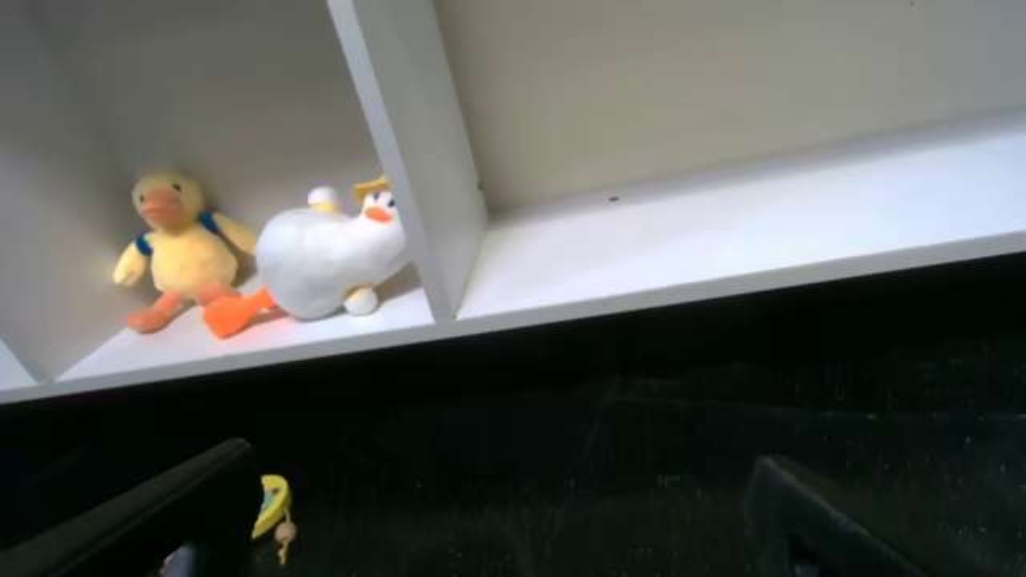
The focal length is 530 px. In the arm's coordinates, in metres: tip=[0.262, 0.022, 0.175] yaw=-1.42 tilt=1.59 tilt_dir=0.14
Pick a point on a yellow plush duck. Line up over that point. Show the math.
Yellow plush duck: pixel (194, 265)
Where the gripper would land: below the picture
Error right in the picture ~ -0.285 m
Error up in the picture ~ 0.316 m
Picture right, in the arm's axes = (cos(yaw), sin(yaw)) = (cos(-1.42), sin(-1.42)) = (0.150, -0.989)
Picture up, in the arm's axes = (-sin(yaw), cos(yaw)) = (0.989, 0.150)
Move = error right * picture right + error up * picture up = -0.285 * (0.150, -0.989) + 0.316 * (0.989, 0.150) = (0.270, 0.329) m
Target = tip + move = (0.262, 0.022) + (0.270, 0.329) = (0.532, 0.351) m
Length of the move = sqrt(0.270**2 + 0.329**2) = 0.426 m
Lined up to begin with (within 0.02 m)? 0.426 >= 0.02, so no
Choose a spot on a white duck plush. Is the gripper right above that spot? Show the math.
White duck plush: pixel (329, 254)
Where the gripper would land: below the picture
Error right in the picture ~ -0.133 m
Error up in the picture ~ 0.238 m
Picture right, in the arm's axes = (cos(yaw), sin(yaw)) = (cos(-1.42), sin(-1.42)) = (0.150, -0.989)
Picture up, in the arm's axes = (-sin(yaw), cos(yaw)) = (0.989, 0.150)
Move = error right * picture right + error up * picture up = -0.133 * (0.150, -0.989) + 0.238 * (0.989, 0.150) = (0.215, 0.167) m
Target = tip + move = (0.262, 0.022) + (0.215, 0.167) = (0.477, 0.189) m
Length of the move = sqrt(0.215**2 + 0.167**2) = 0.272 m
Lined up (within 0.02 m)? 0.272 >= 0.02, so no
